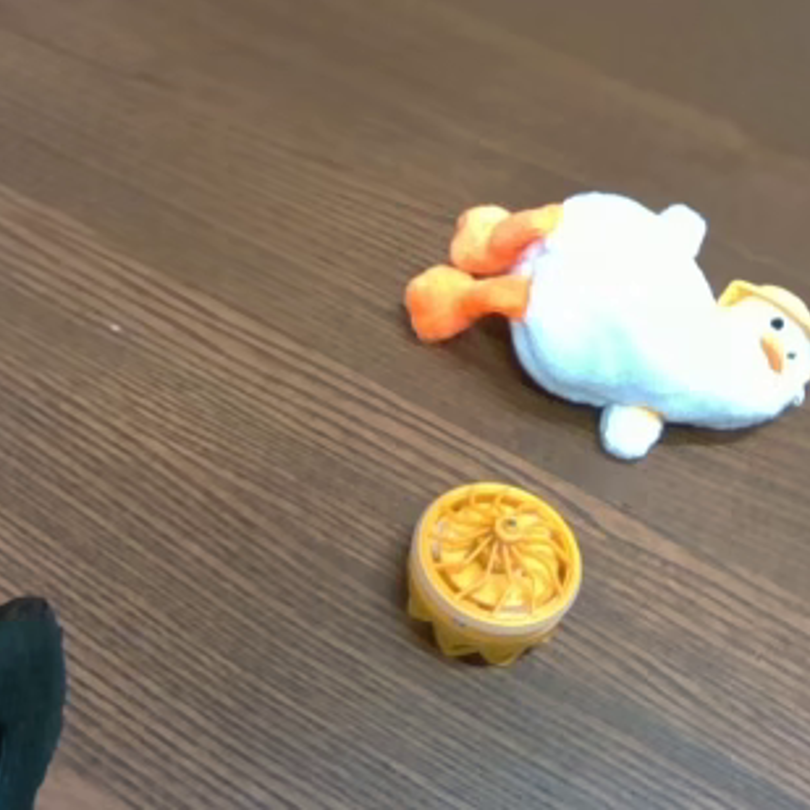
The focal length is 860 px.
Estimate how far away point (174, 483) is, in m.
0.271
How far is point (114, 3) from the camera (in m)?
0.497
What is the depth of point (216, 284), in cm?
34.4
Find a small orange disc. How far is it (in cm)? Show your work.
Location: (494, 572)
Opposite edges: (494, 483), (494, 664)
Span in the image = 664 − 483 = 181 px
Real span ≈ 5.4 cm
Depth = focal length × real span / span in the image = 860 × 5.4 / 181 = 25.7 cm
